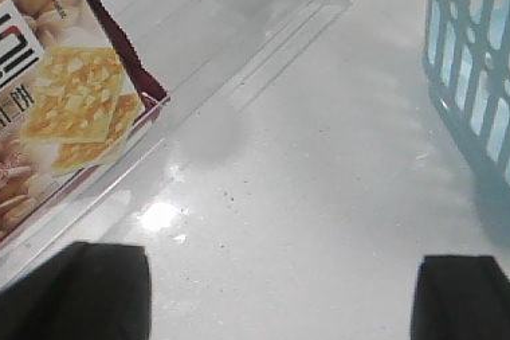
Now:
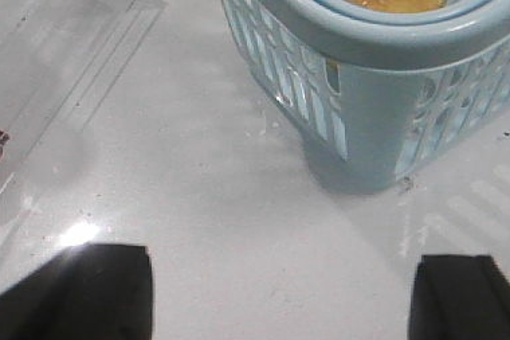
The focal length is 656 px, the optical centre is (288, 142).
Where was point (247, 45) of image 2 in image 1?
[443, 63]
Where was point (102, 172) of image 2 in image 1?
[253, 159]
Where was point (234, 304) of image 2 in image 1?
[367, 339]
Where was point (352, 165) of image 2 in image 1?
out of view
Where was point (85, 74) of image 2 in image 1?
[255, 55]
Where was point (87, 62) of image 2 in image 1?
[260, 44]
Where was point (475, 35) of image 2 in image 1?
out of view
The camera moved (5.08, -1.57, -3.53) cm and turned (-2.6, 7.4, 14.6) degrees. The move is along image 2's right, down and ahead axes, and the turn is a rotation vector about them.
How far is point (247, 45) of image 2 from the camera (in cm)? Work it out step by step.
Same point in image 1: (443, 63)
Lens distortion: small
Corrected for the turn = (443, 63) rotated by (2.6, -7.4, -14.6) degrees = (329, 9)
Parallax in x = 329 - 247 = 82 px
Pixels from centre = 329 - 288 = 41 px
Depth = (focal length × move right - pixels from centre × move ahead) / parallax = (656 × 5.08 - 41 × (-3.53)) / 82 = (3332.48 - (-144.73)) / 82 = 3477.21 / 82 = 42.4 cm
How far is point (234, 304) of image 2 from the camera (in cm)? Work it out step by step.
Same point in image 1: (367, 339)
Lens distortion: small
Corrected for the turn = (367, 339) rotated by (2.6, -7.4, -14.6) degrees = (325, 290)
Parallax in x = 325 - 234 = 91 px
Pixels from centre = 325 - 288 = 37 px
Depth = (focal length × move right - pixels from centre × move ahead) / parallax = (656 × 5.08 - 37 × (-3.53)) / 91 = (3332.48 - (-130.61)) / 91 = 3463.09 / 91 = 38.1 cm
